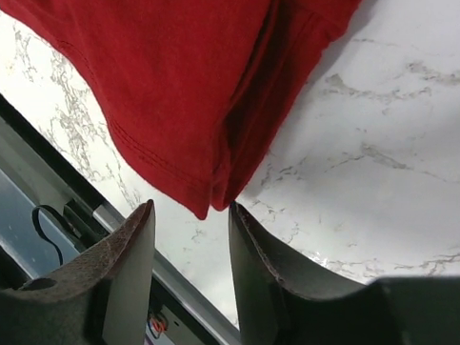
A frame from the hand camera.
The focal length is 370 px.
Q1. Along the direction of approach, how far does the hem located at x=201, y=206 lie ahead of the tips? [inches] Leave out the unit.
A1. 0.2

